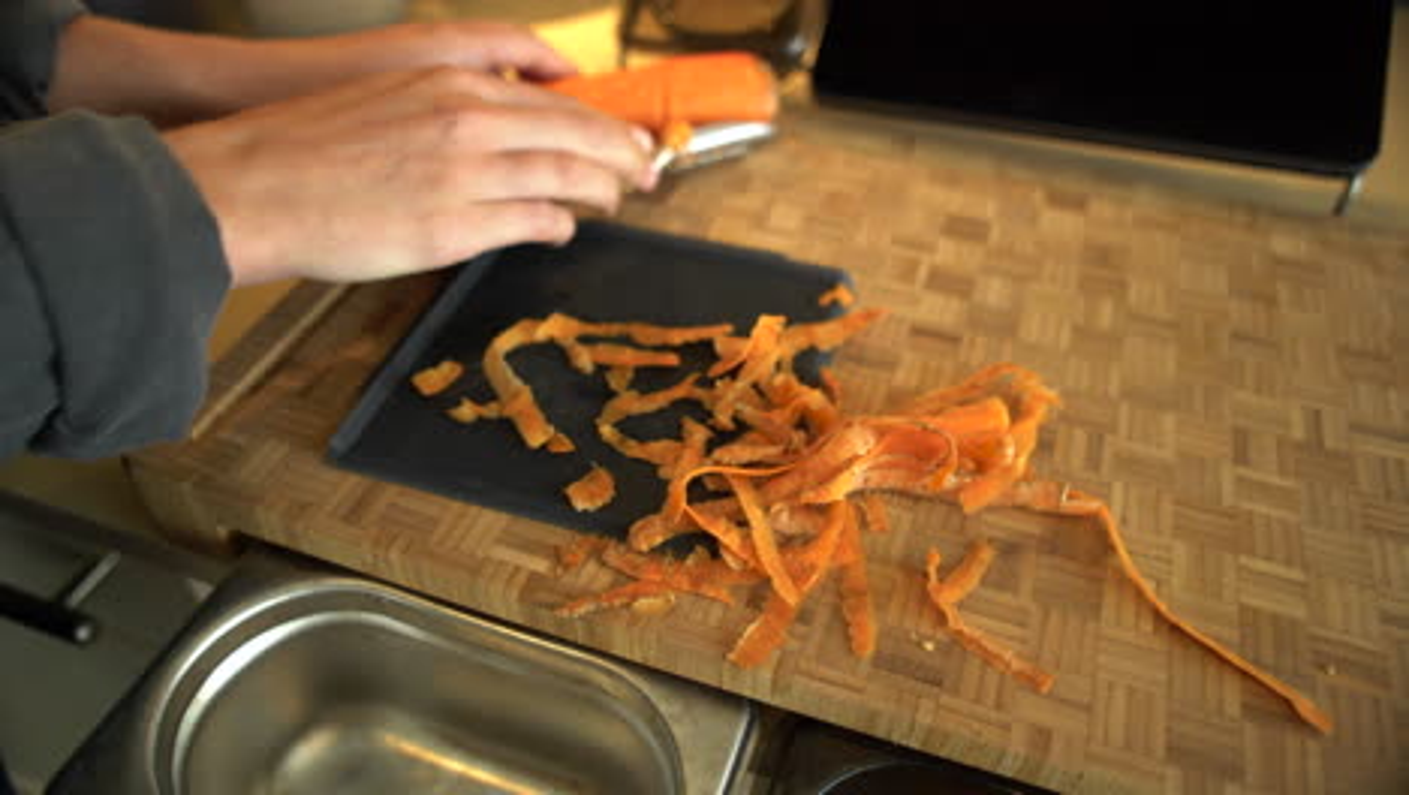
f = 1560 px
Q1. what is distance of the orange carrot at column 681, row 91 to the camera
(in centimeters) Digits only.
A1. 74.2

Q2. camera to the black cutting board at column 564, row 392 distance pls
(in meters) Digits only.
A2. 0.631

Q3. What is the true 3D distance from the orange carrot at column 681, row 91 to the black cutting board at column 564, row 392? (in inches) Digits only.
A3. 7.4

